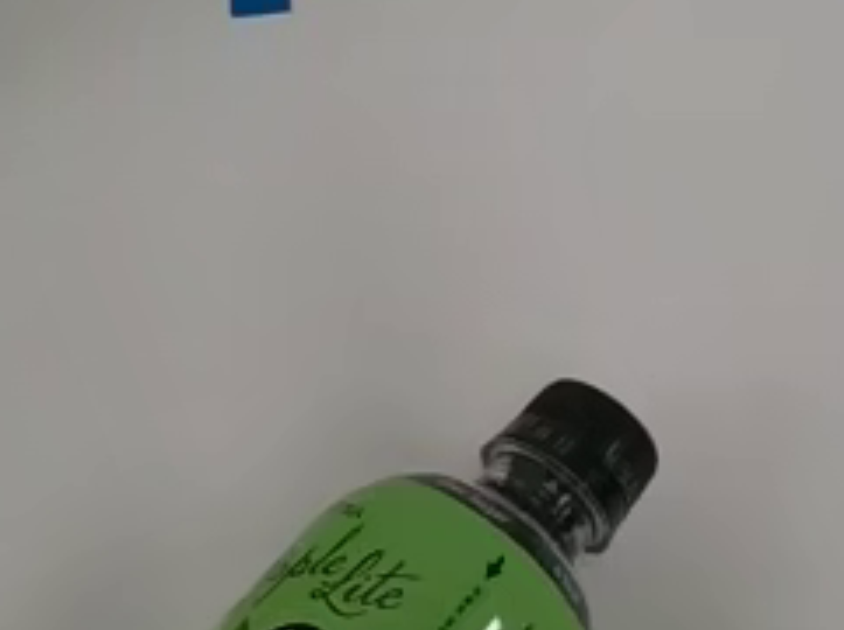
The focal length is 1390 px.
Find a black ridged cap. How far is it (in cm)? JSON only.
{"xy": [586, 439], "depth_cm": 28.0}
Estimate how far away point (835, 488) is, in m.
0.32
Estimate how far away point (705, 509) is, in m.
0.32
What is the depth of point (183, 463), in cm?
33.3
